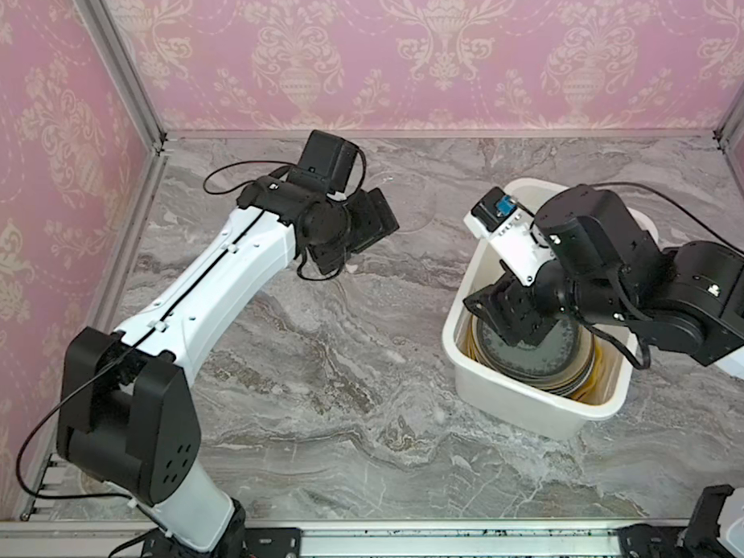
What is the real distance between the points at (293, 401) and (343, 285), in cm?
20.5
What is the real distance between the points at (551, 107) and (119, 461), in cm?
98.9
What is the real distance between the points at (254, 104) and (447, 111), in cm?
39.5
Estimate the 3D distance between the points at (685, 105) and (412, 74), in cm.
56.7
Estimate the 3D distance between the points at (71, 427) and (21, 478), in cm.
4.4
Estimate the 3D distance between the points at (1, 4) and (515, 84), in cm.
84.5
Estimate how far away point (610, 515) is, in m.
0.791
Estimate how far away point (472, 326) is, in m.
0.884
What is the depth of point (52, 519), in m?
0.789
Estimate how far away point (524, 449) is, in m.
0.845
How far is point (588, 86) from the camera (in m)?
1.180
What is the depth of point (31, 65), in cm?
88.5
